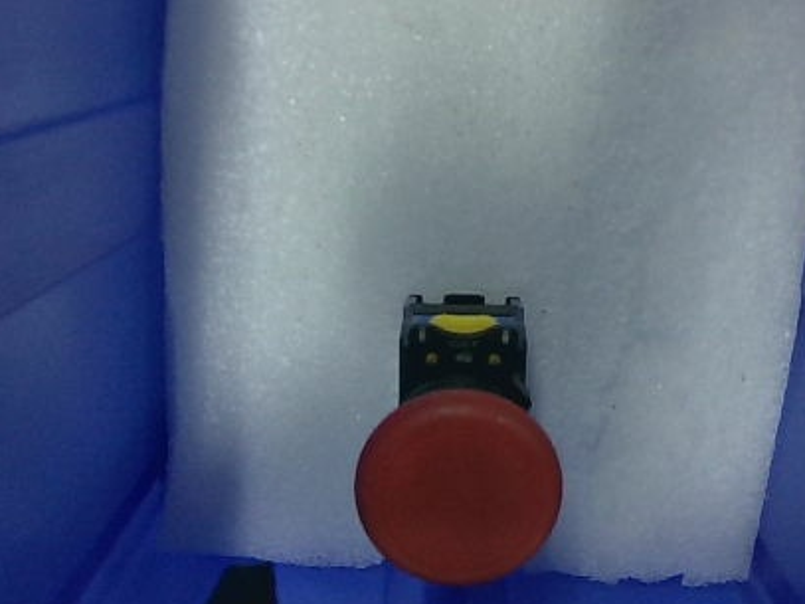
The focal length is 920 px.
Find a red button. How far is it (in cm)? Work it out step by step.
Location: (457, 484)
Opposite edges: (357, 487), (560, 487)
Size in the image = 560 - 357 = 203 px
True size ~ 3.7 cm
Distance from the camera = focal length * true size / size in the image = 920 * 3.7 / 203 = 16.8 cm
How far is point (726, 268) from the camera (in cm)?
23.7
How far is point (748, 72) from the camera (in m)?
0.225
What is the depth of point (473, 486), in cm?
16.5
